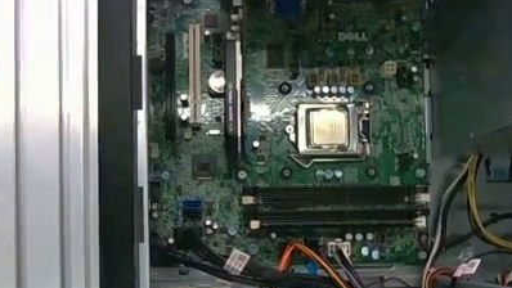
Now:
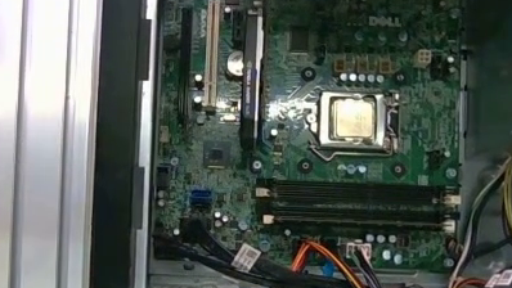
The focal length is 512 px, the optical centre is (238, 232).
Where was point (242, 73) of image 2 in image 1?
[224, 91]
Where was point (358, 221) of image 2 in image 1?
[338, 222]
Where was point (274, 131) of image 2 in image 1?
[256, 143]
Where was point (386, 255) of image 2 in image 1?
[365, 251]
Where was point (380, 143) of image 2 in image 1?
[354, 149]
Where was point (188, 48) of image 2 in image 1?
[172, 69]
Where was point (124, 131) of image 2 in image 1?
[123, 156]
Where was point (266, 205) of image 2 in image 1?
[253, 211]
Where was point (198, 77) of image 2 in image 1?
[183, 96]
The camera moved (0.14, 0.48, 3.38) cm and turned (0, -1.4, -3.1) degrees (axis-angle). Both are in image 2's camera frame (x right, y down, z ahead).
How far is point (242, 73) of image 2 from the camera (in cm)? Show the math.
Match in image 1: (224, 91)
Lens distortion: small
Without the rotation = (224, 91) rotated by (0, 1.4, 3.1) degrees = (244, 91)
Disparity in y = 91 - 73 = 18 px
Pixels from centre = 91 - 232 = -141 px
Depth = (focal length × move down - pixels from centre × move ahead) / disparity = (512 × 0.48 - (-141) × 3.38) / 18 = (245.76 - (-476.58)) / 18 = 722.34 / 18 = 40.1 cm
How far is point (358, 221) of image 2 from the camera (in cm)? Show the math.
Match in image 1: (338, 222)
Lens distortion: small
Without the rotation = (338, 222) rotated by (0, 1.4, 3.1) degrees = (351, 228)
Disparity in x = 351 - 358 = -7 px, too small to triangulate
Depth ≈ 40.4 cm
